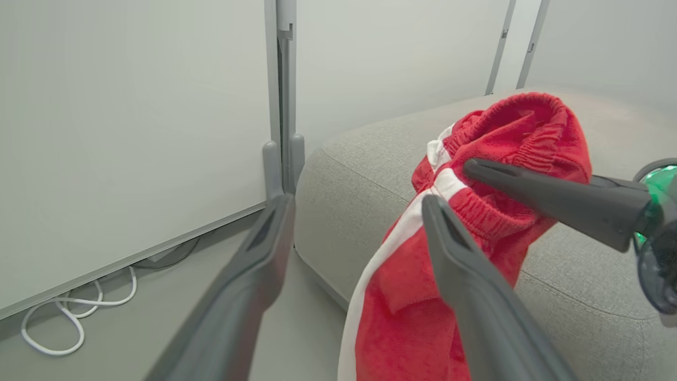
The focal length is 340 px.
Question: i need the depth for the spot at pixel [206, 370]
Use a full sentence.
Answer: In camera coordinates, the spot at pixel [206, 370] has a depth of 5.9 cm.

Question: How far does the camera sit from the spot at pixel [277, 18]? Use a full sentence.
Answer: The distance from the camera to the spot at pixel [277, 18] is 69.2 cm.

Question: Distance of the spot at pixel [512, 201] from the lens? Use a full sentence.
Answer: The spot at pixel [512, 201] appears at a camera distance of 15.5 cm.

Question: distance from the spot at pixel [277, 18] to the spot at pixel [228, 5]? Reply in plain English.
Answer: Straight-line distance, the spot at pixel [277, 18] to the spot at pixel [228, 5]: 11.2 cm.

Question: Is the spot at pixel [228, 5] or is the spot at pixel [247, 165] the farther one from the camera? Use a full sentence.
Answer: Depth comparison of the spot at pixel [228, 5] and the spot at pixel [247, 165]: the farther is the spot at pixel [247, 165].

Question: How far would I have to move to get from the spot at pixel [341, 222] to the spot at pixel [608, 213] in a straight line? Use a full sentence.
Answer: The real-world distance between the spot at pixel [341, 222] and the spot at pixel [608, 213] is approximately 39.9 cm.

